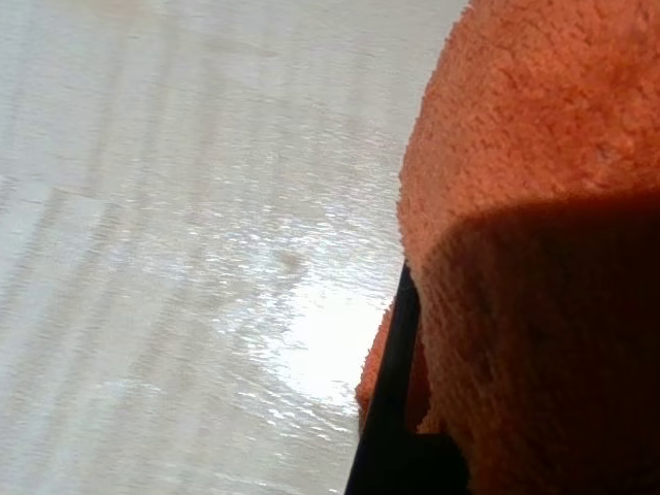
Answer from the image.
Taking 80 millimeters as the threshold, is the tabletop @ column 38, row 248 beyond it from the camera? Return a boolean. true
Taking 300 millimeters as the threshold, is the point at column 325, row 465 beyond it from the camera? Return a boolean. false
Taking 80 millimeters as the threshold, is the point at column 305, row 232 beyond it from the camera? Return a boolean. true
